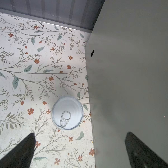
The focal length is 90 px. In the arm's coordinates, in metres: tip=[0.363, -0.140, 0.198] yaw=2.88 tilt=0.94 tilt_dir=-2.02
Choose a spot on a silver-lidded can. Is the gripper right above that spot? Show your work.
Silver-lidded can: pixel (68, 112)
Where the gripper would land: (62, 135)
Gap right in the picture ≈ 0.005 m
Gap up in the picture ≈ 0.045 m
Picture right, in the arm's axes = (cos(yaw), sin(yaw)) = (cos(2.88), sin(2.88)) = (-0.966, 0.259)
Picture up, in the arm's axes = (-sin(yaw), cos(yaw)) = (-0.259, -0.966)
Move = gap right × picture right + gap up × picture up = 0.005 × (-0.966, 0.259) + 0.045 × (-0.259, -0.966) = (-0.016, -0.042) m
Target = tip + move = (0.363, -0.140) + (-0.016, -0.042) = (0.347, -0.182) m
Distance to move = √((-0.016)² + (-0.042)²) = 0.045 m
Lined up (within 0.02 m)? 0.045 ≥ 0.02, so no
